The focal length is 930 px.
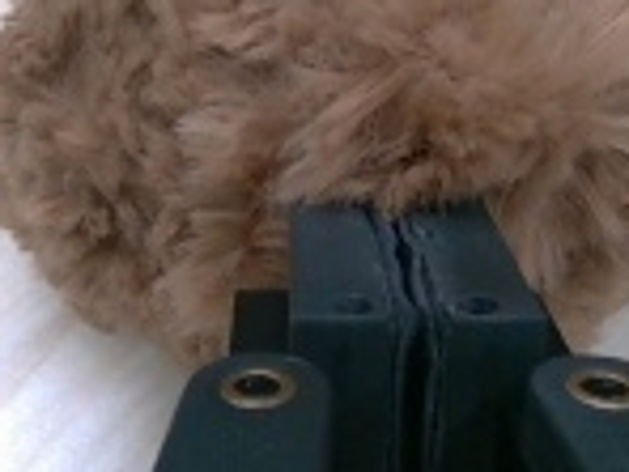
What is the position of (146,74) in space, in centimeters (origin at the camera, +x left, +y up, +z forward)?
(2.3, 2.2, 12.5)

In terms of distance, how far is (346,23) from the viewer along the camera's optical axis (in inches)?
4.21

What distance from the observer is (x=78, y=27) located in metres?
0.133

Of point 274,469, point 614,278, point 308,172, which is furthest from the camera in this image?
point 614,278

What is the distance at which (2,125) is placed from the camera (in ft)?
0.510

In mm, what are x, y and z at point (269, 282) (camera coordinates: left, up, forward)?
(6, -6, 118)

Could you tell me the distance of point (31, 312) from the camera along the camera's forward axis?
0.201 meters

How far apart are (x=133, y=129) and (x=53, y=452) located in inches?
3.32

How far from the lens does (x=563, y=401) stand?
0.073m

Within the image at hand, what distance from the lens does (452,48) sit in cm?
10.4

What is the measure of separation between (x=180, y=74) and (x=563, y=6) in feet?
0.158

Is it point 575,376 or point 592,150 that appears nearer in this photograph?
point 575,376

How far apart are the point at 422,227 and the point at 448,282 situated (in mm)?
13

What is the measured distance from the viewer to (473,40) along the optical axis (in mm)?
104

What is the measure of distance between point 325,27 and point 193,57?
0.020m

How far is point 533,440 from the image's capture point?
74 millimetres

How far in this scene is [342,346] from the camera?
8.3cm

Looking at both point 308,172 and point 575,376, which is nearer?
point 575,376

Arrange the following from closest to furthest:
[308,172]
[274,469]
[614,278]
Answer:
[274,469]
[308,172]
[614,278]

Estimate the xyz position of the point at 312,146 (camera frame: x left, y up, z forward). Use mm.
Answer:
(0, 11, 108)
